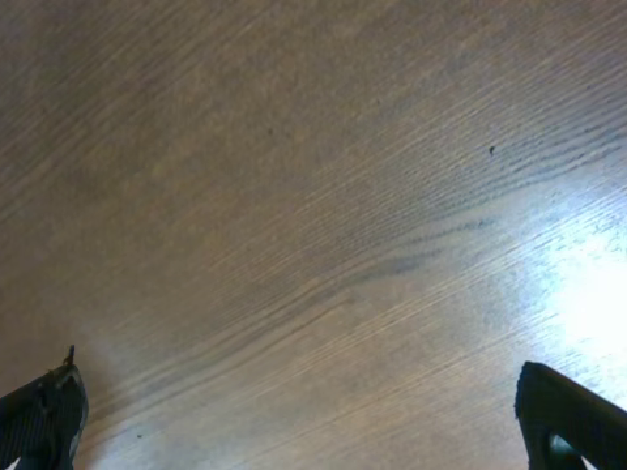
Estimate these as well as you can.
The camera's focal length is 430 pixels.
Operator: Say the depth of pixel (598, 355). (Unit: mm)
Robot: Around 281 millimetres.
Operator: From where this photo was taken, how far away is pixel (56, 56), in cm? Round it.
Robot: Maybe 24 centimetres.
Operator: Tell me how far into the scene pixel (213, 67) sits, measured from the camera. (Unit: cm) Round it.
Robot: I'd say 24 centimetres.
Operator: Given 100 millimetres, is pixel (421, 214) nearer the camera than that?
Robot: no
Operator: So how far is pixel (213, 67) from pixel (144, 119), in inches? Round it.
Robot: Looks like 2 inches.
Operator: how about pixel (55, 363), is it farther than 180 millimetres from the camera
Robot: yes
